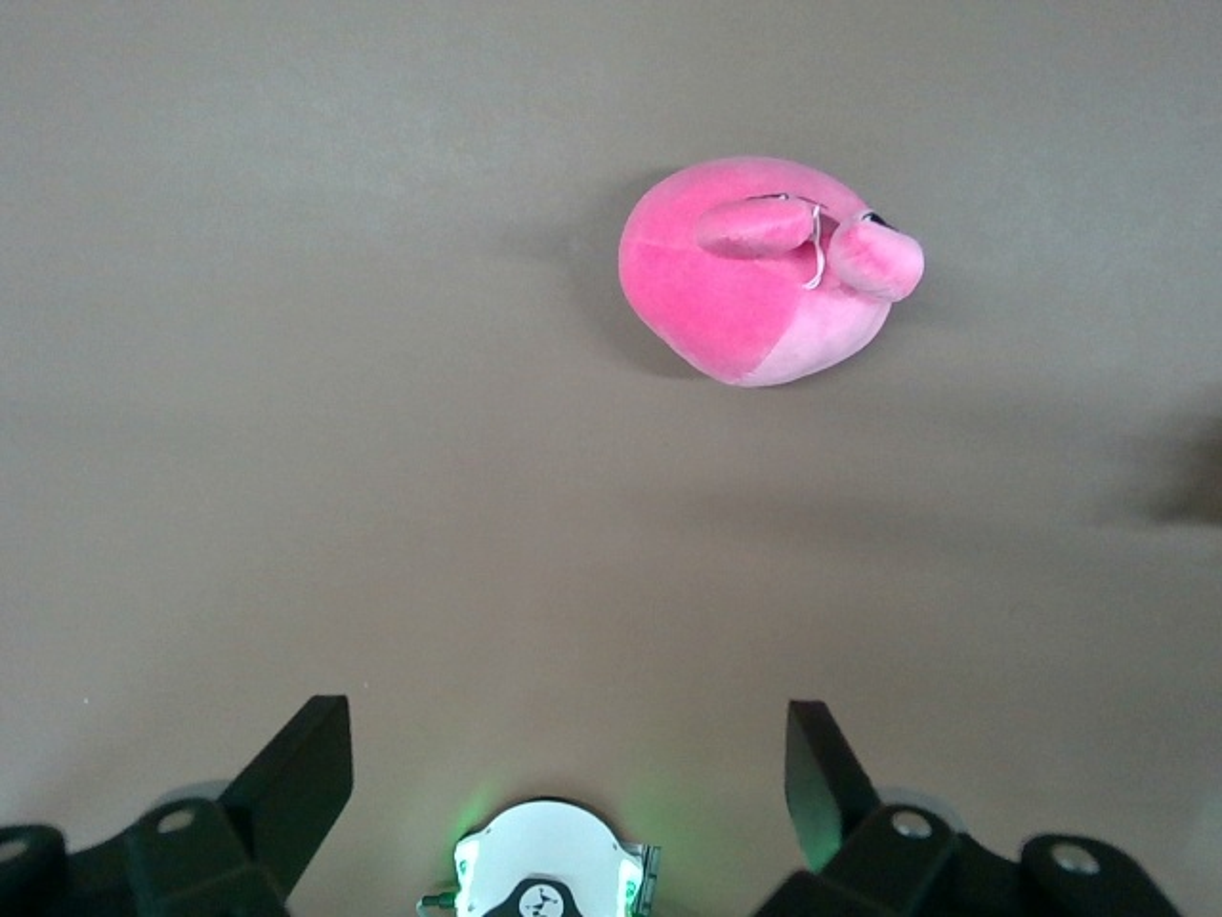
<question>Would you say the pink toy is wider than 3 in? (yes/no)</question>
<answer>Yes.</answer>
